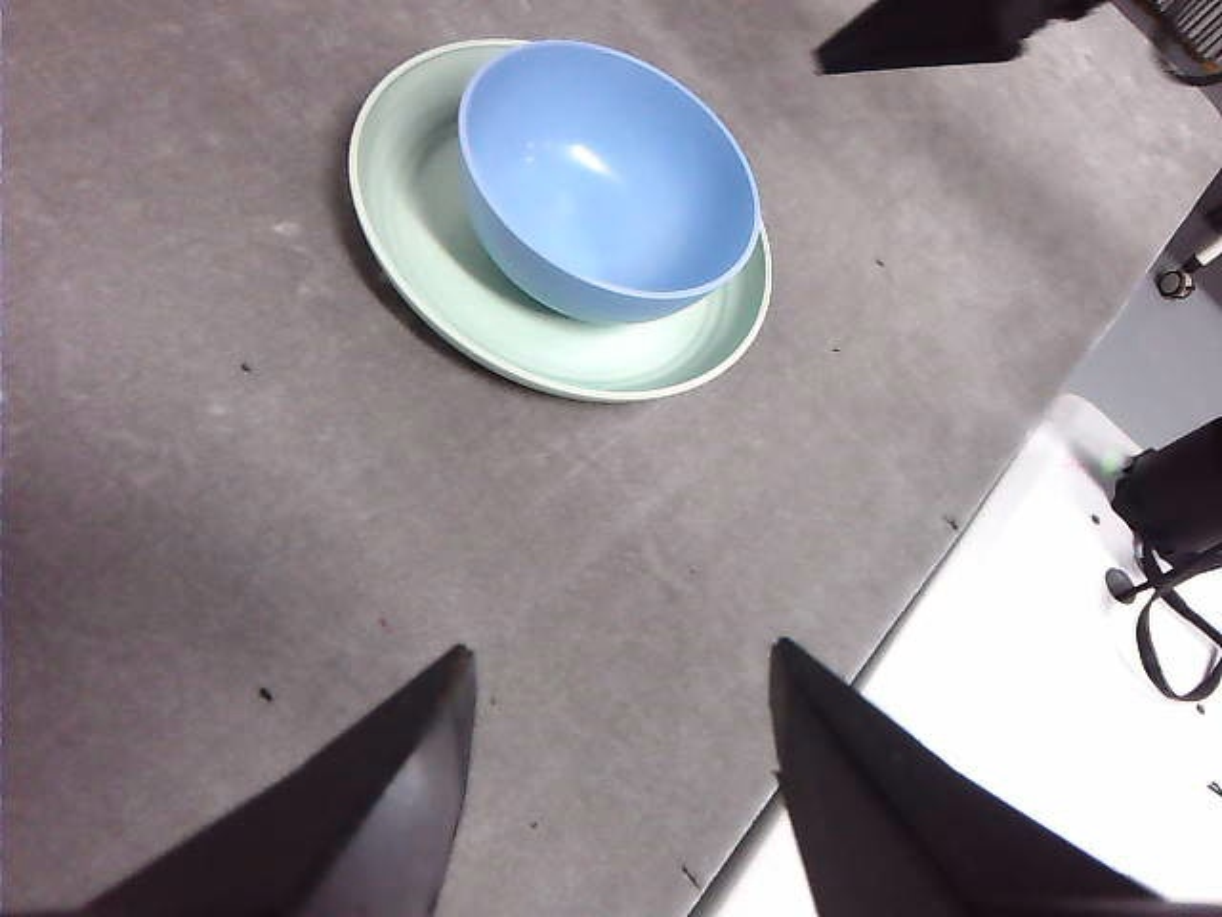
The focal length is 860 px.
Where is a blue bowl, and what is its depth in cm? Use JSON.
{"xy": [613, 199], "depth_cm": 43.4}
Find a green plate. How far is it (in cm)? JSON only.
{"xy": [405, 170], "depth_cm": 38.7}
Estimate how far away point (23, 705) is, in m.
0.26
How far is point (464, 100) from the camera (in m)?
0.35
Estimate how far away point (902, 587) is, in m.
0.41
